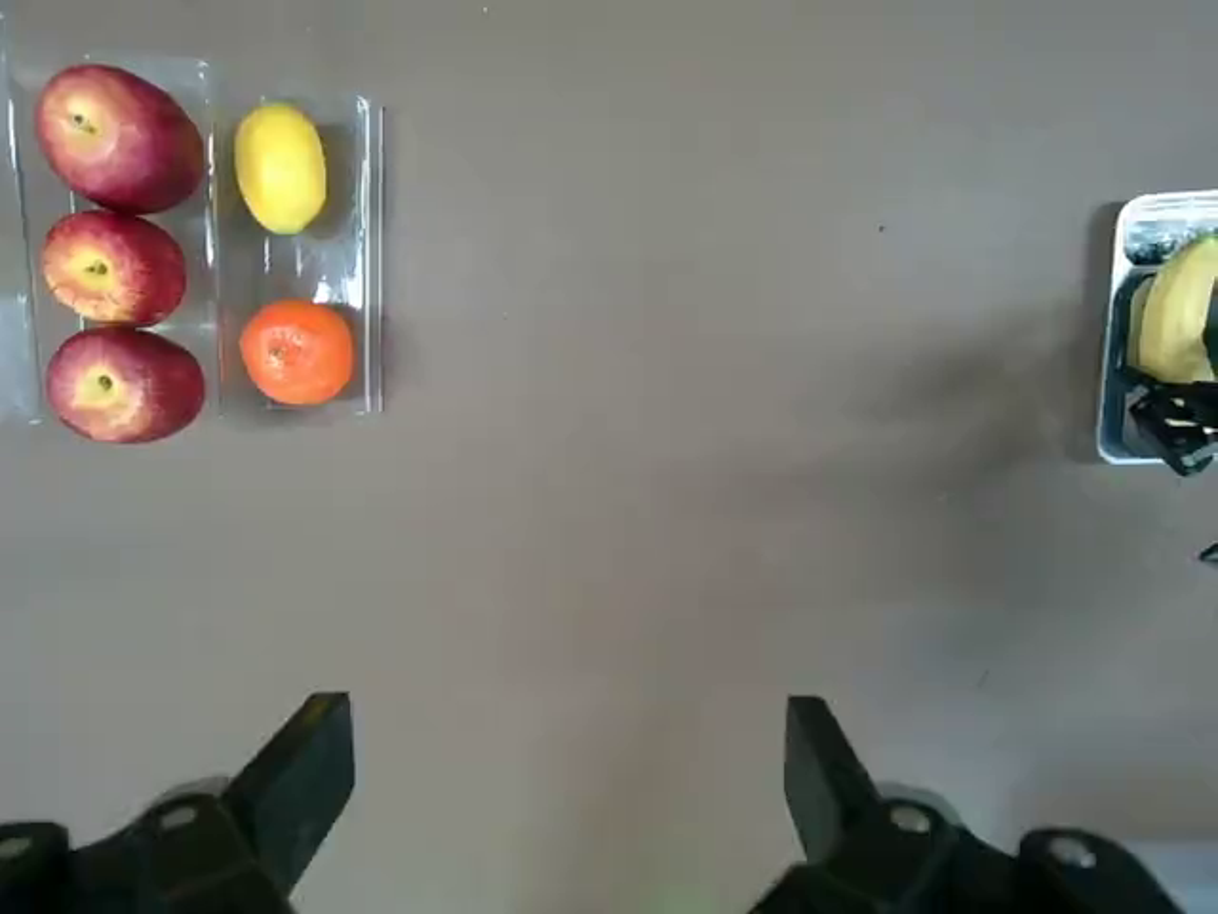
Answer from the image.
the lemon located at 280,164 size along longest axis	3.3 in
